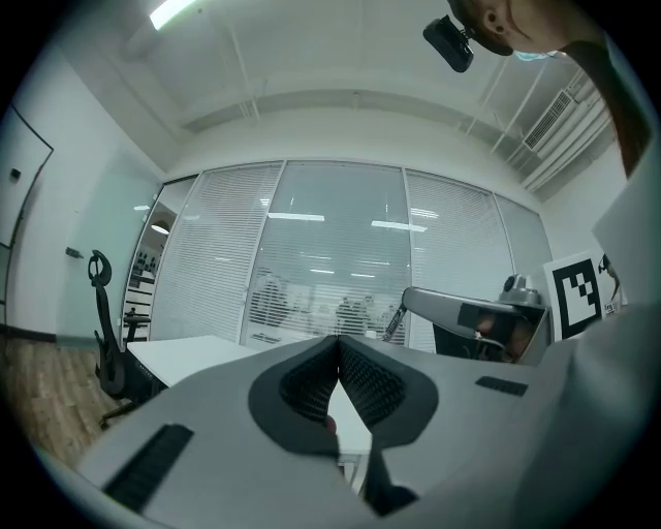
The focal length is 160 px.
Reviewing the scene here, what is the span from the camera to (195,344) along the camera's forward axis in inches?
24.94

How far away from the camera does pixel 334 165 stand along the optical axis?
1249mm

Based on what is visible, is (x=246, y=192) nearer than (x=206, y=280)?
No

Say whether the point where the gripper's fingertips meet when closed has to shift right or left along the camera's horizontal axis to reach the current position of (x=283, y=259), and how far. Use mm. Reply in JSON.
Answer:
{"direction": "left", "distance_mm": 339}

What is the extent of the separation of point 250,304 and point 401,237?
3.696 ft

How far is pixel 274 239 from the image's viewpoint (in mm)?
1070

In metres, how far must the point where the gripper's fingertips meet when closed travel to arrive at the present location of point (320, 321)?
0.858

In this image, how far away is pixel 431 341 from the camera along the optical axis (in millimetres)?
829

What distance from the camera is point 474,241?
1.007m

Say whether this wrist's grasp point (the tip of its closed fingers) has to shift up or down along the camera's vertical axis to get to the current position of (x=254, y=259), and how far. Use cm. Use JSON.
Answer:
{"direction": "up", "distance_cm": 7.0}

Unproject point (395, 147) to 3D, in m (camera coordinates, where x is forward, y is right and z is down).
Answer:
(1.284, 0.622, -1.148)

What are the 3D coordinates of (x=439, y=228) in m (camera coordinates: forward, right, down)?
(1.045, 0.819, -0.256)

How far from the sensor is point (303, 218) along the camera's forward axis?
1109 mm

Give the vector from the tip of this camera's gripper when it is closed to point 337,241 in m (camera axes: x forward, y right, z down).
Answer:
(0.936, 0.024, -0.195)

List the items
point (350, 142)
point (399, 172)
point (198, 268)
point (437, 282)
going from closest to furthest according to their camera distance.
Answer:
point (437, 282)
point (198, 268)
point (399, 172)
point (350, 142)

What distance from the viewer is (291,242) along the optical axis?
105.8 cm

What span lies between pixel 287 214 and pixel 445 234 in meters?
1.217

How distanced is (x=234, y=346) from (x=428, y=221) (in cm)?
159.6

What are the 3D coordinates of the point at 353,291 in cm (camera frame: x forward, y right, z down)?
(94.7, 13.1, 18.4)

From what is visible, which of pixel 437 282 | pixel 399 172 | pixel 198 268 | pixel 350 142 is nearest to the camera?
pixel 437 282

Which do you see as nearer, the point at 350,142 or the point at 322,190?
the point at 322,190

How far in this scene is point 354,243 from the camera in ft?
3.398

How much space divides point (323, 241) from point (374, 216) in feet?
1.357

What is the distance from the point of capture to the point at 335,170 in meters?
1.231

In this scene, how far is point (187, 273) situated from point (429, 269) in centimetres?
186.7

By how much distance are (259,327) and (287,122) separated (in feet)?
7.171
